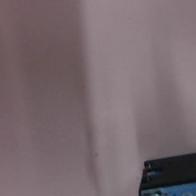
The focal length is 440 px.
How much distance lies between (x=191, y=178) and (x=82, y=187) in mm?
54

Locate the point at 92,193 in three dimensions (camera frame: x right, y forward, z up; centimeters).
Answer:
(-0.2, 19.5, -4.2)

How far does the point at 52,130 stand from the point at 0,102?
25mm

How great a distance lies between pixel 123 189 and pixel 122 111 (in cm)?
3.5

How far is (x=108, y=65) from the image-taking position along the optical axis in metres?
0.180

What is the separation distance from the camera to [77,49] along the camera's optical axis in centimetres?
18.0

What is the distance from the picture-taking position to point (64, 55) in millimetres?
181

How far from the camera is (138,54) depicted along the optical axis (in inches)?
6.99

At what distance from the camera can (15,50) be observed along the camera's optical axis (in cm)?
18.2

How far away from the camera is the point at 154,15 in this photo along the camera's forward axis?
17.3cm

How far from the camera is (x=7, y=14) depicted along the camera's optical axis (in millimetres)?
179

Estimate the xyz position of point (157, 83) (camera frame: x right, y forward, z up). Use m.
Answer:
(0.025, 0.180, 0.006)

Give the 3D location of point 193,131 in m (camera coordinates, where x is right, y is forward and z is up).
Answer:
(0.040, 0.183, -0.014)

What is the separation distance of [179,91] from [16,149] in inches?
2.90

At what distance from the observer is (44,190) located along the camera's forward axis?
19.7 cm

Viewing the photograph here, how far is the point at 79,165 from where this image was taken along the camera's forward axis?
19.2 cm
